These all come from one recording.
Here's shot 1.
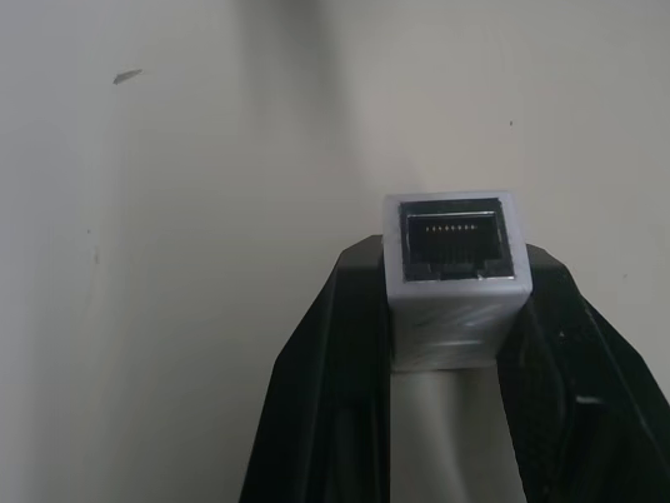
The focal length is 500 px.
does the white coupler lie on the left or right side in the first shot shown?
right
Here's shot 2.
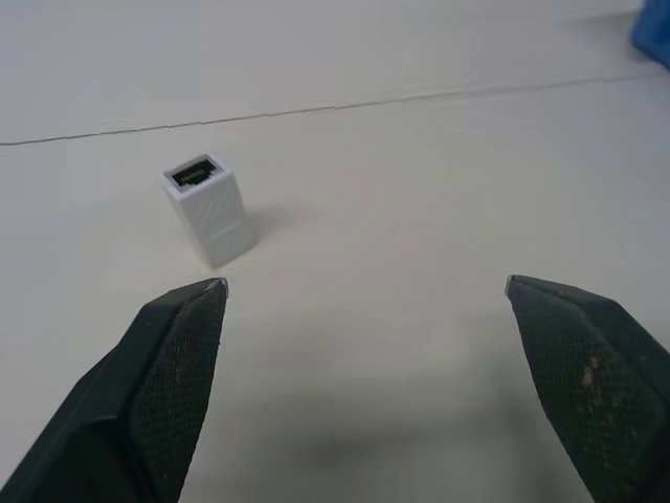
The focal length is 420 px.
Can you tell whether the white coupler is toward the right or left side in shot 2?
left
